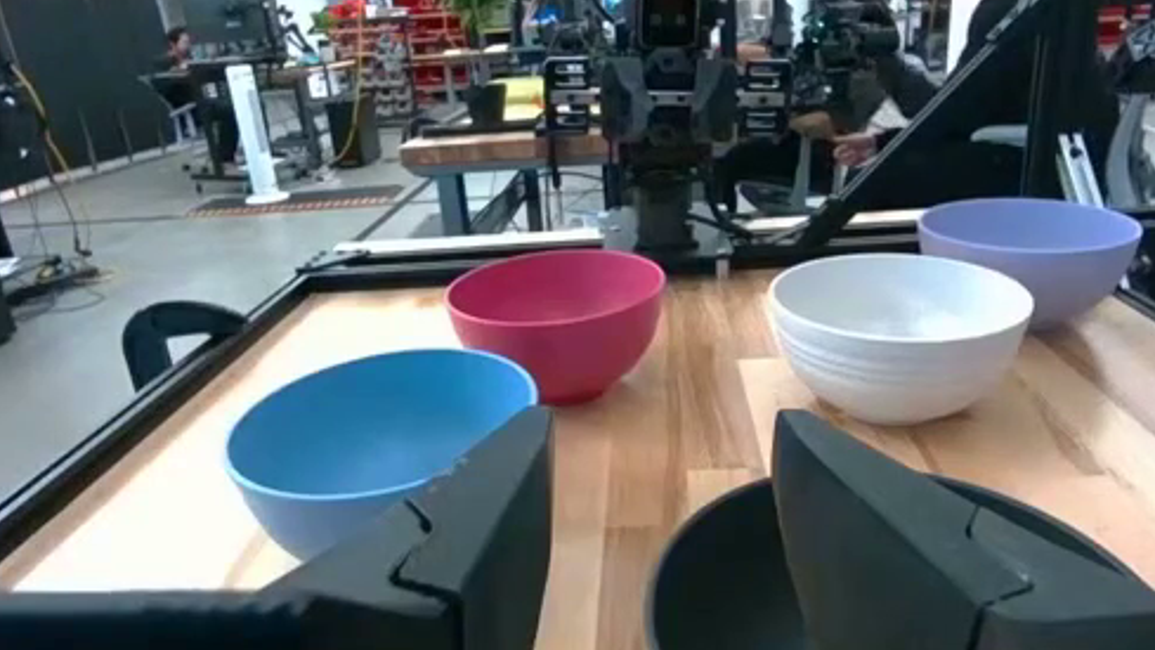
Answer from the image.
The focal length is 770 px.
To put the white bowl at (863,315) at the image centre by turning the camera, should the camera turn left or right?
right
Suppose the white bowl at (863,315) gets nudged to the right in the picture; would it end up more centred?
no
